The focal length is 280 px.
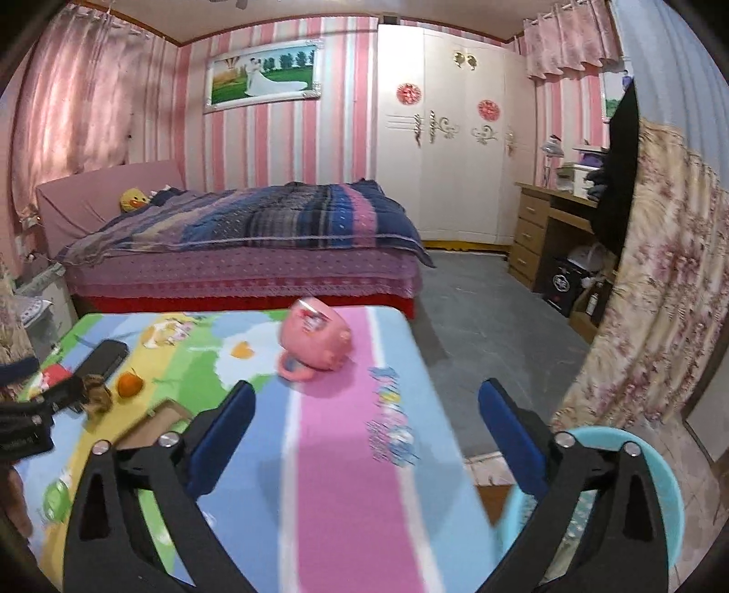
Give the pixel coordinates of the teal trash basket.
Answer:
(656, 483)

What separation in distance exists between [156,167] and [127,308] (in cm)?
192.5

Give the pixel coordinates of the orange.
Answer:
(130, 384)

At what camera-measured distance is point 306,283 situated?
1091 millimetres

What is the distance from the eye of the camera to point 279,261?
1049 millimetres

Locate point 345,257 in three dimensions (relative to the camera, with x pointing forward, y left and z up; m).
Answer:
(1.052, 0.074, 0.157)

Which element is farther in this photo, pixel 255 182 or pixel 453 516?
pixel 255 182

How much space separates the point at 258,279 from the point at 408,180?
66.12 inches

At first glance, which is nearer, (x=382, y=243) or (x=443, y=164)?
(x=382, y=243)

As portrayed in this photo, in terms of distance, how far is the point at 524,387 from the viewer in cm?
95.2

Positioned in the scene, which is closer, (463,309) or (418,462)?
(418,462)

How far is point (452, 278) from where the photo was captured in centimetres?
191.7

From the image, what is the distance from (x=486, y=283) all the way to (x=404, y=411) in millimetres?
1788

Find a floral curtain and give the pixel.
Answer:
[656,292]

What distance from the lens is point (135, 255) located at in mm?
974

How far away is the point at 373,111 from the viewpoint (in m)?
2.435

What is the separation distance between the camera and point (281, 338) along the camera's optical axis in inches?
13.00

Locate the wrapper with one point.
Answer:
[98, 393]

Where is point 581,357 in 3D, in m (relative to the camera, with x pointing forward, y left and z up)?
(1.079, -1.085, -0.292)

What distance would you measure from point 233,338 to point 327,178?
8.887 ft

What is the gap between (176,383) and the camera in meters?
0.296
